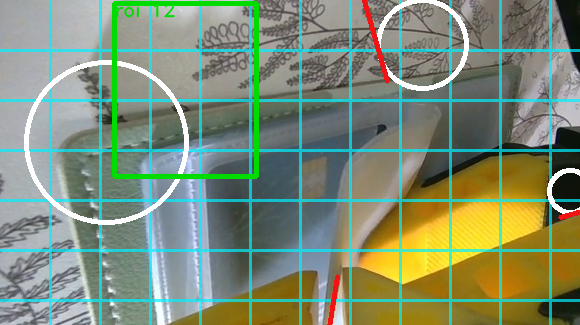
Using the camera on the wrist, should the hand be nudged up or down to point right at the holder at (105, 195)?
Up, as the camera sees it.
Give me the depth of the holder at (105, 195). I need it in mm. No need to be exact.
Its depth is about 72 mm.
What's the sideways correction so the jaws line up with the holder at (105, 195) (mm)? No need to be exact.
That's 42 mm left.
